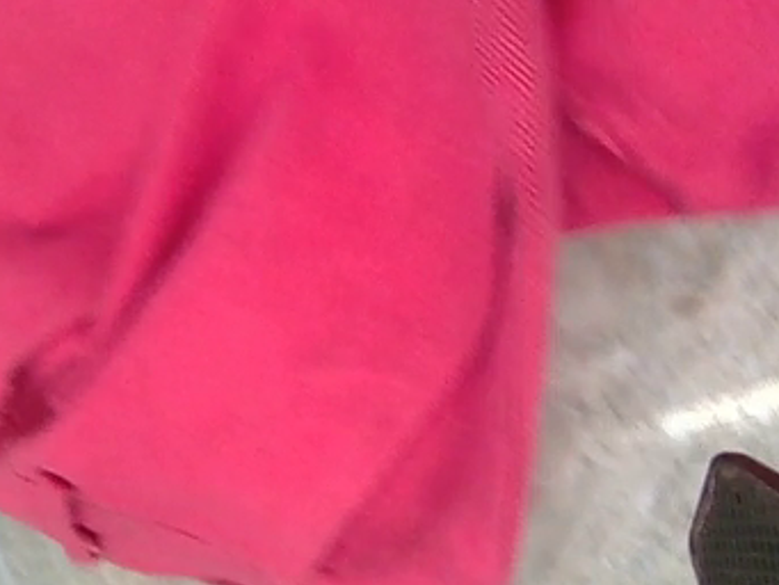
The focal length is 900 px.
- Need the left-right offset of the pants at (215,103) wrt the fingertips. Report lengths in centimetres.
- Maybe 1.5 centimetres left.
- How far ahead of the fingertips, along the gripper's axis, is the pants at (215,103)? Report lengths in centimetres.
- Approx. 15.6 centimetres.
